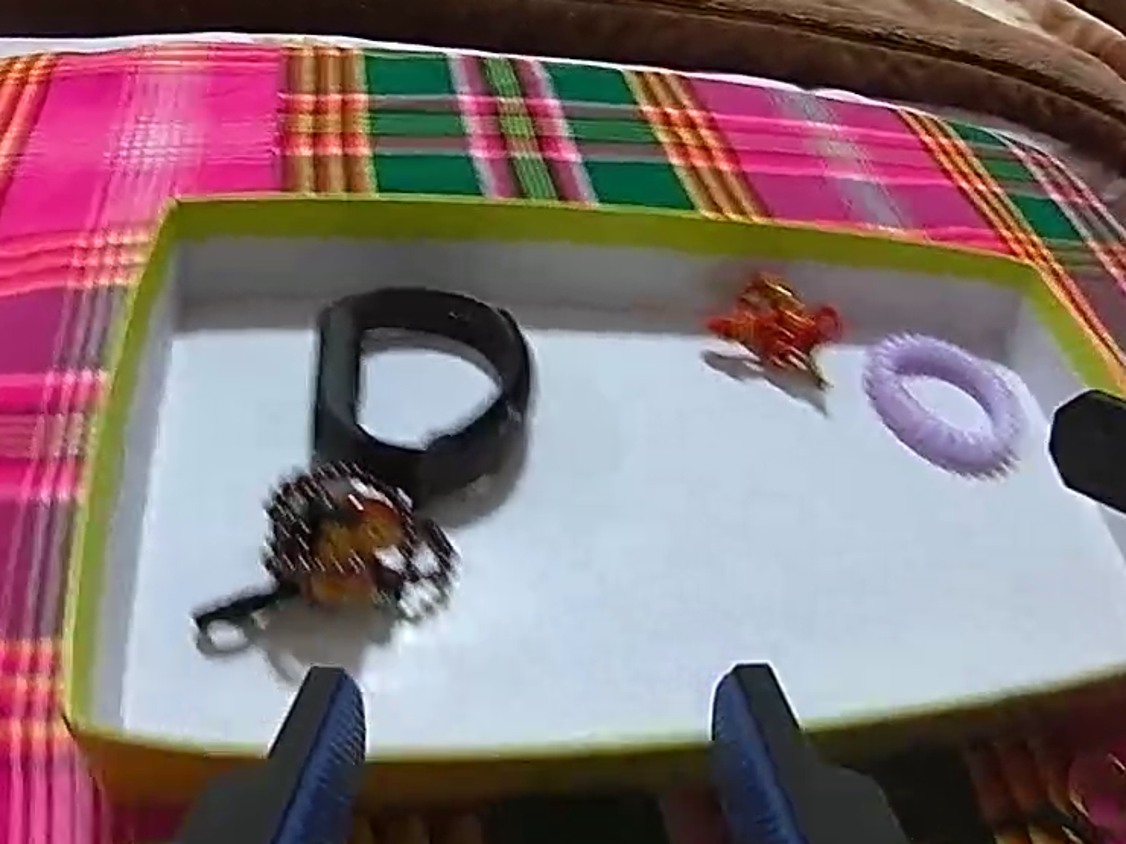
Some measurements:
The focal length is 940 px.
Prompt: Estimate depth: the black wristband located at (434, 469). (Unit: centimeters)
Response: It's about 20.5 cm away.

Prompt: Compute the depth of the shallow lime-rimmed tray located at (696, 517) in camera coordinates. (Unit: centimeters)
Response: I'd estimate 22.5 cm.

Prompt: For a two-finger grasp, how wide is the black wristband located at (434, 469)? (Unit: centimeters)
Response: The black wristband located at (434, 469): about 4.9 cm.

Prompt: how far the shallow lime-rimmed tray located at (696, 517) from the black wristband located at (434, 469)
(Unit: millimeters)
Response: 66 mm

